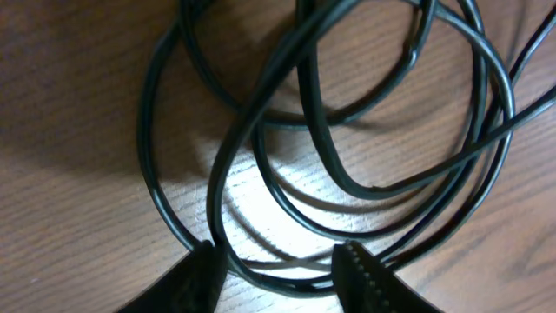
Q1. How far off is the point at column 217, row 17 from whoever took this picture? Roughly is fine. Tell me briefly.
A1. The point at column 217, row 17 sits about 10 centimetres away.

Q2. Which has more distance from the camera: the point at column 538, row 90 or the point at column 180, row 22? Tell me briefly.
A2. Looks like the point at column 538, row 90.

Q3. Give an estimate of the distance between the point at column 217, row 17 and the point at column 185, row 106. Roughly is fine. Tell me briefly.
A3. 3 centimetres or so.

Q4. How far back from the lens is the point at column 111, row 95? Roughly is fine. Tell me briefly.
A4. About 10 centimetres from the camera.

Q5. Work out how far the point at column 170, row 61 is from the camera's viewpoint. Roughly is fine. Tell me briefly.
A5. 10 centimetres, roughly.

Q6. Tell me the distance from the camera to the point at column 39, row 137. Roughly is fine. Tell me briefly.
A6. 10 centimetres.

